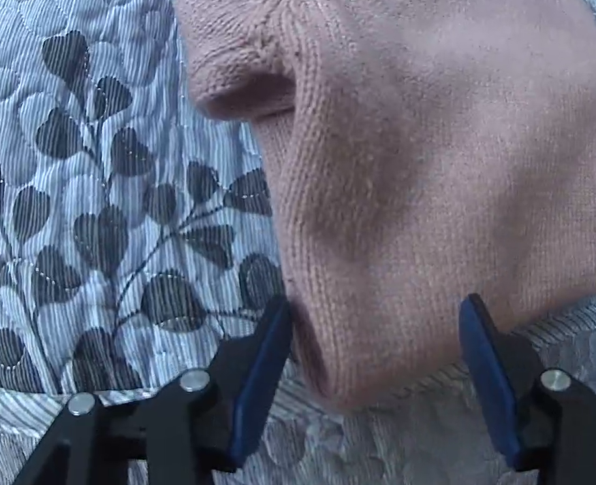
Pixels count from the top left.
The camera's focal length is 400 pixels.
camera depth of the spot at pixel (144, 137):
16 centimetres
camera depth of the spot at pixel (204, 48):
12 centimetres
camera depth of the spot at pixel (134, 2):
17 centimetres
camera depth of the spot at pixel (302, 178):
12 centimetres
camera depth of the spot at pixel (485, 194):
14 centimetres
